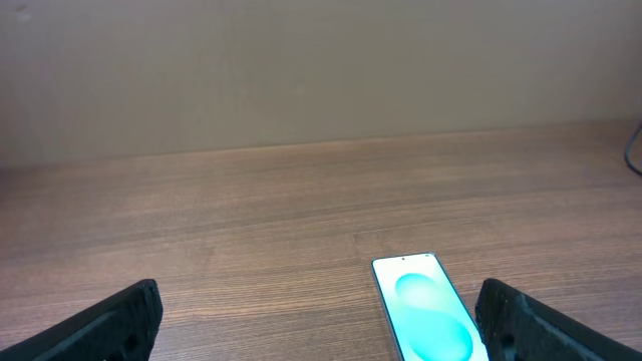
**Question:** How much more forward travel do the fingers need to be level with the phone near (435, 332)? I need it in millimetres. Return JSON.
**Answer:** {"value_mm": 116}

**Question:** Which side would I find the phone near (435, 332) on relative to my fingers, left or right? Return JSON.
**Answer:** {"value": "right"}

